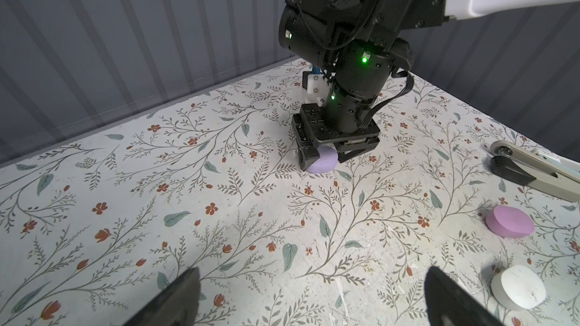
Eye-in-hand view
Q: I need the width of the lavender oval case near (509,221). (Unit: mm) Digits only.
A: 46
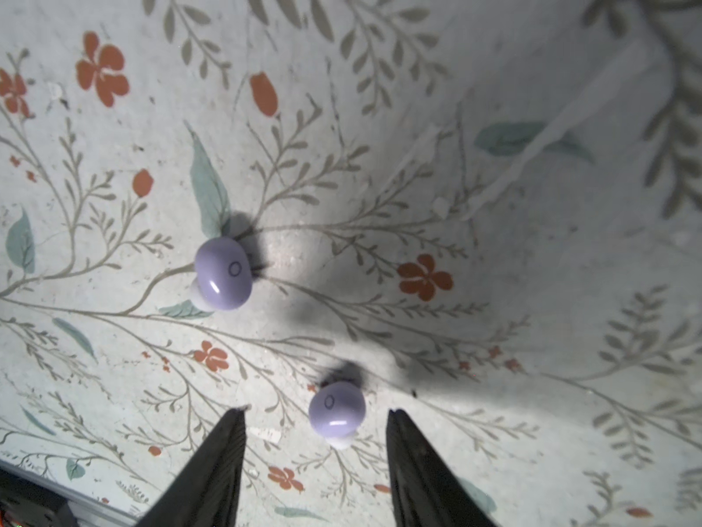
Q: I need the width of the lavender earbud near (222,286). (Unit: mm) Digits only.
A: 15
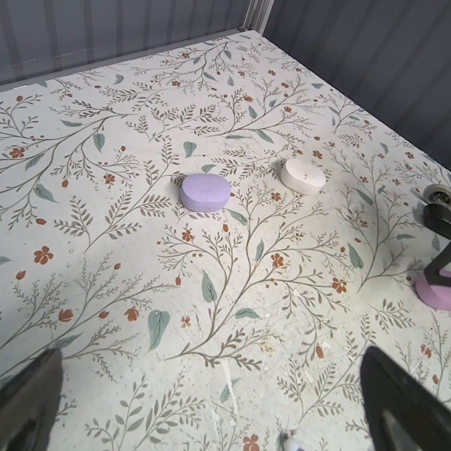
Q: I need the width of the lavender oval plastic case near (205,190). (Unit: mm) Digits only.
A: 59
